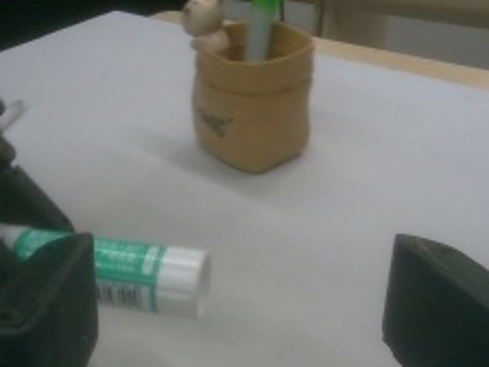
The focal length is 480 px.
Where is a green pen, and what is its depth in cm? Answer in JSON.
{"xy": [265, 1], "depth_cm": 29.5}
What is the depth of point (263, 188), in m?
0.31
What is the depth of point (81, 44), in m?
0.55
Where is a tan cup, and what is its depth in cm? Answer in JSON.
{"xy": [252, 123], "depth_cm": 29.7}
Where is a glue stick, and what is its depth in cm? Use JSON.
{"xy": [151, 276], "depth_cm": 16.5}
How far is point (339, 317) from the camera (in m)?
0.23
